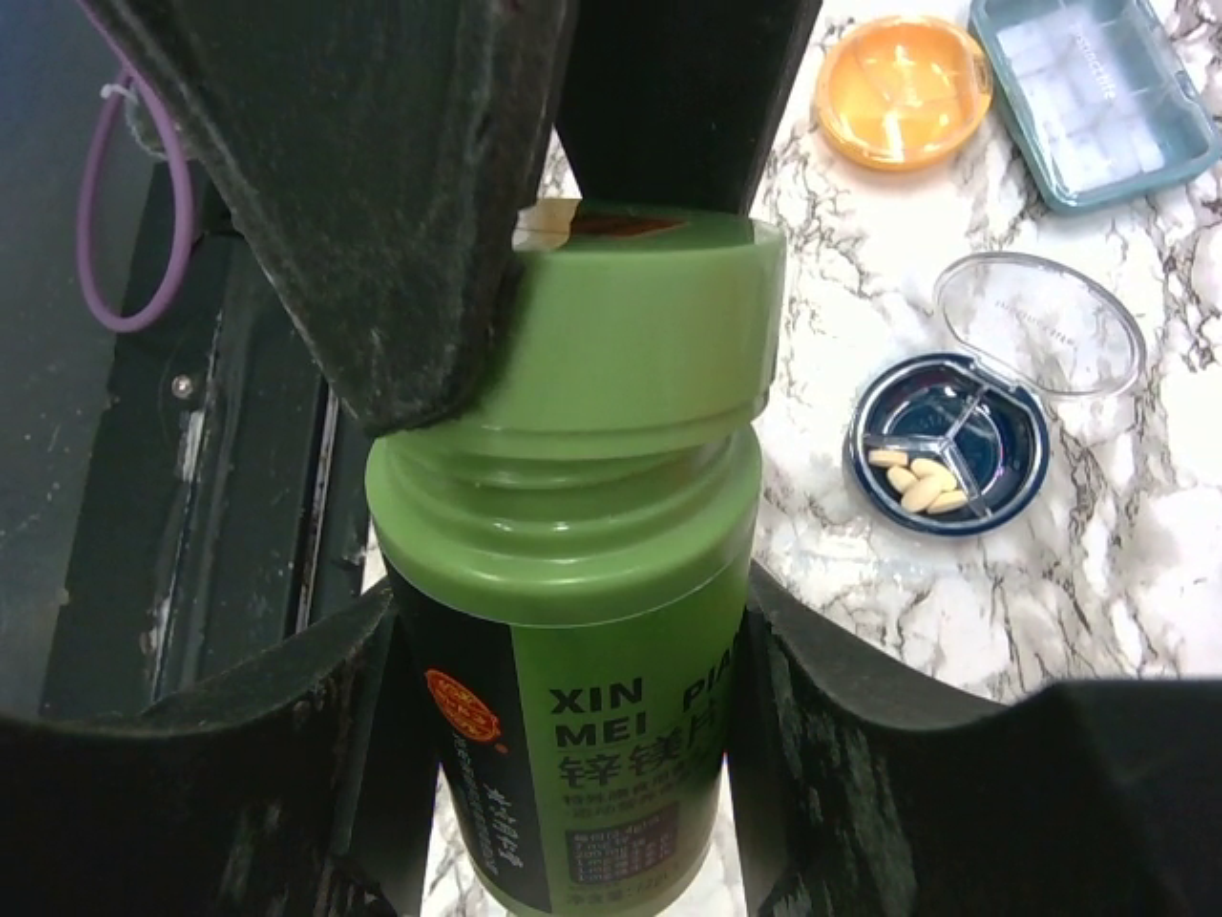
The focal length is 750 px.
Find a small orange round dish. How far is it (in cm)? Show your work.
Position in the image: (905, 81)
Opposite edges: (816, 93), (991, 93)
Size in the image = 991 - 816 = 175 px
Real size: about 7.5 cm
Depth = focal length * real size / size in the image = 750 * 7.5 / 175 = 32.1 cm
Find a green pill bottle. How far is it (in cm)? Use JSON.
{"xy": [566, 526], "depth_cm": 7.5}
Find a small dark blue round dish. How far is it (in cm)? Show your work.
Position in the image: (936, 405)
Opposite edges: (864, 398), (1032, 499)
Size in the image = sqrt((1032 - 864)^2 + (499 - 398)^2) = 196 px
Real size: about 7.4 cm
Depth = focal length * real size / size in the image = 750 * 7.4 / 196 = 28.3 cm
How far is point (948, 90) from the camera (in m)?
0.33
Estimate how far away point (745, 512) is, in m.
0.09
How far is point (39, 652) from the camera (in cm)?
36.4
